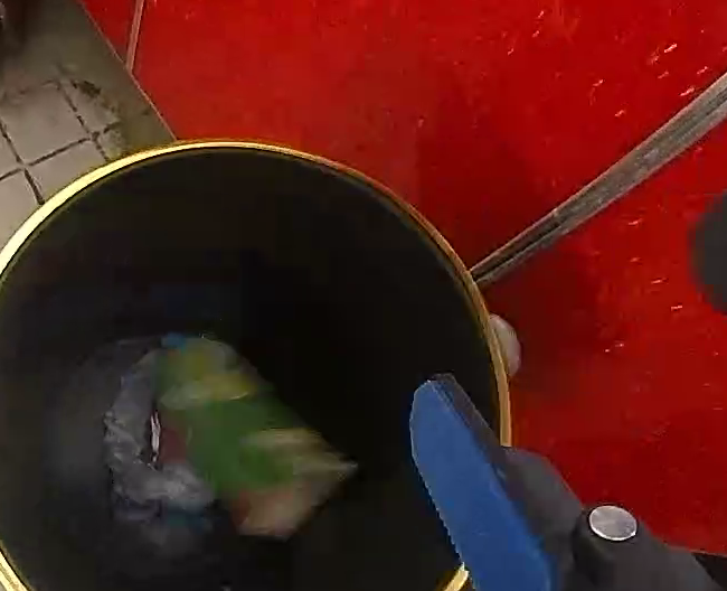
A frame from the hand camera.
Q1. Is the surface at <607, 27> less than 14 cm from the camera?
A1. no

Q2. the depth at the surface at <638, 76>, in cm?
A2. 28.6 cm

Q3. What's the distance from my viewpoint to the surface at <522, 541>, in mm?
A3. 85 mm

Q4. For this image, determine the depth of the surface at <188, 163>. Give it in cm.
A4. 29.7 cm

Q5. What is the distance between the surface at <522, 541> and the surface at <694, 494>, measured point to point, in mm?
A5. 365 mm

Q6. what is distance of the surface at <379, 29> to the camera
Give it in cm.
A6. 39.2 cm

